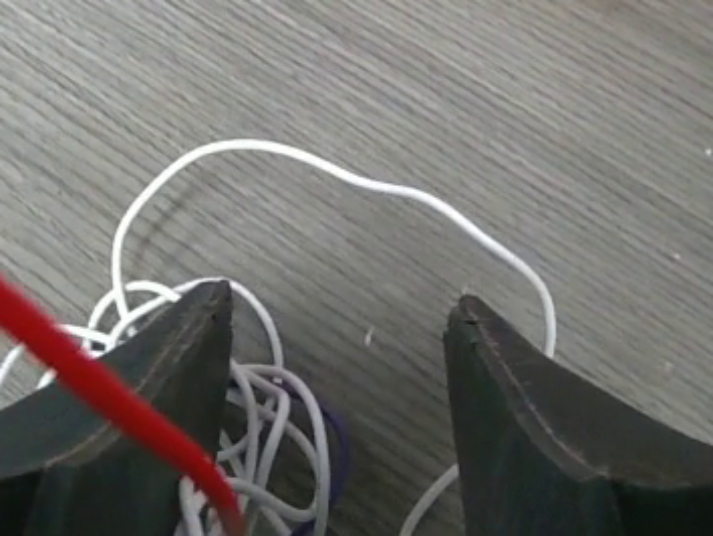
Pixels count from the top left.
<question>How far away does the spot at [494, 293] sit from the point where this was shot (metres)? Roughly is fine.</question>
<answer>Depth: 0.16 m.</answer>
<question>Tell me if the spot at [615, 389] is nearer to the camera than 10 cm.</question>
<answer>No.</answer>
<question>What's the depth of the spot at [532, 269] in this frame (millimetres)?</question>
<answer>About 164 mm from the camera.</answer>
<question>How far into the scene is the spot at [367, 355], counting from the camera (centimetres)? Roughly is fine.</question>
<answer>Close to 16 cm.</answer>
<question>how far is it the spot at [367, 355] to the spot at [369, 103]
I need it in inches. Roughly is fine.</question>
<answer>2 in or so.</answer>
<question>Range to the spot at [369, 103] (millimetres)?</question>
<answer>I'd say 173 mm.</answer>
